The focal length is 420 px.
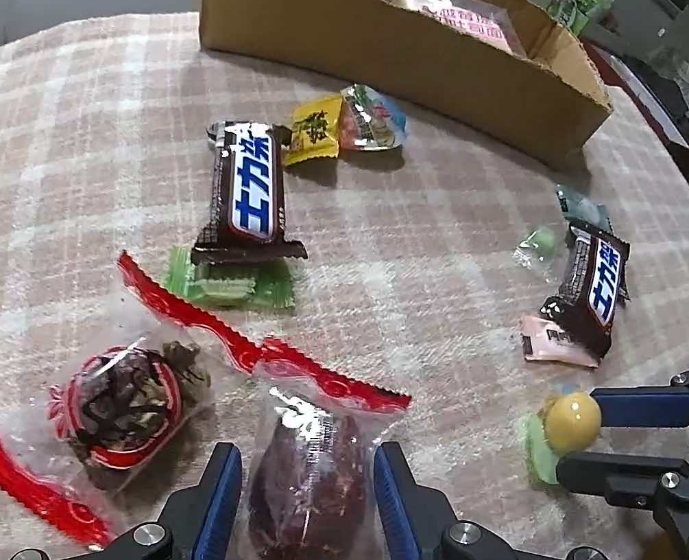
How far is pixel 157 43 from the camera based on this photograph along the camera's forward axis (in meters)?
0.220

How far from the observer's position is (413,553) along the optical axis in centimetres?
6.9

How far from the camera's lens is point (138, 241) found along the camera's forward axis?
15.4 cm

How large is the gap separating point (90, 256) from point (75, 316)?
27 millimetres

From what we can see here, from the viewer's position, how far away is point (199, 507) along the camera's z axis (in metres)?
0.080

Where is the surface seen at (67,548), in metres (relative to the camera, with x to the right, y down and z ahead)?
(-0.087, 0.082, 0.091)

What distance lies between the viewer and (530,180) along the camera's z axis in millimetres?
246

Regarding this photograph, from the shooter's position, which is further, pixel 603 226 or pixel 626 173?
pixel 626 173

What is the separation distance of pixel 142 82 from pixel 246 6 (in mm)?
71

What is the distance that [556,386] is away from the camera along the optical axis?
173 mm

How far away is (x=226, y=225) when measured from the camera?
5.80 inches

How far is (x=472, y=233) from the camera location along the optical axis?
8.04 inches

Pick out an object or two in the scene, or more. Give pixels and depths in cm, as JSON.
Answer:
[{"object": "chocolate bar", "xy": [249, 189], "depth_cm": 15.5}, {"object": "red seal", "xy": [127, 410], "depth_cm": 9.6}, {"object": "cardboard box", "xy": [387, 40], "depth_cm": 20.6}, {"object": "green sachet", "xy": [230, 287], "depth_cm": 14.9}, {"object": "dark red-brown snack", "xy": [304, 493], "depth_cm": 9.7}, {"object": "pink packet", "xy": [469, 19], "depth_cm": 25.1}]

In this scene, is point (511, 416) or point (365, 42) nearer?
point (511, 416)

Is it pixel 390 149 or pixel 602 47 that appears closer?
pixel 390 149

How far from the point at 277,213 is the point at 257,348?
52mm

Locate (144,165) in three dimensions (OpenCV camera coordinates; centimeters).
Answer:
(-8.9, -5.5, 17.2)

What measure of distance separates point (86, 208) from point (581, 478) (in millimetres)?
229
